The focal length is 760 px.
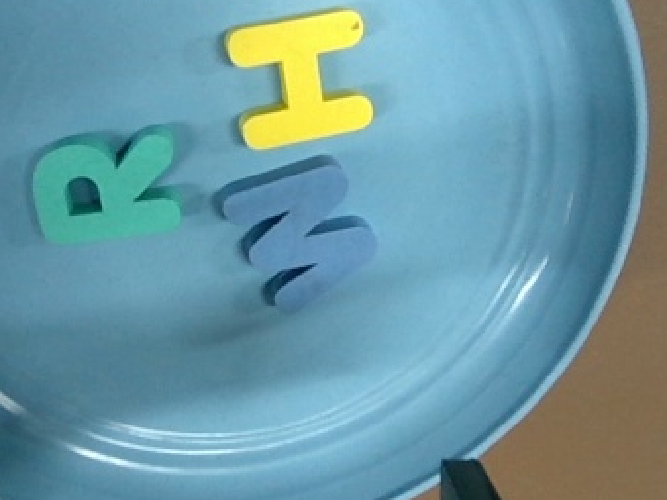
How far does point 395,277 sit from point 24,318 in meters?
0.10

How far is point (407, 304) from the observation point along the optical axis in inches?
8.47

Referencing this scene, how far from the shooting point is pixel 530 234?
0.21 meters

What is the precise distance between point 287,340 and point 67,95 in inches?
3.49

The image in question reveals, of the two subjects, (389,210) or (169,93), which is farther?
(389,210)

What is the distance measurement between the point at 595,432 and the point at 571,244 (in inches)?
3.41

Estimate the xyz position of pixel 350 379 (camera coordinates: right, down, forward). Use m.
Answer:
(0.004, 0.037, 0.222)

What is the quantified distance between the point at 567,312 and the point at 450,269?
0.03 metres

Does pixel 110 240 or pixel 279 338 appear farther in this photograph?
pixel 279 338

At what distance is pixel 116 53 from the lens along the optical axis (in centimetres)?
16.9

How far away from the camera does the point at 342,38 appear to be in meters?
0.17

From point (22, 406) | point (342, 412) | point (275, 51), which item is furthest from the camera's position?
point (342, 412)

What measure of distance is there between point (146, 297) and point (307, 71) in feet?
0.24

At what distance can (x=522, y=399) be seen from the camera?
0.21 metres

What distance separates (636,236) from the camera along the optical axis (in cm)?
23.0

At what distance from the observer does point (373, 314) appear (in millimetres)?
215

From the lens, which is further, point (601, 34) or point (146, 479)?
point (146, 479)

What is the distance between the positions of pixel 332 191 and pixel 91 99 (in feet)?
0.21

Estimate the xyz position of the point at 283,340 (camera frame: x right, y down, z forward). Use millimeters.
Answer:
(-14, 25, 213)

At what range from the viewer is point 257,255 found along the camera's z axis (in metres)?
0.20

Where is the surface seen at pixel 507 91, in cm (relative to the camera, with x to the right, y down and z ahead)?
(4.3, -4.0, 19.3)

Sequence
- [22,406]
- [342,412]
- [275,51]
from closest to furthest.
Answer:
1. [275,51]
2. [22,406]
3. [342,412]

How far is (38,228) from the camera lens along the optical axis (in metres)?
0.18
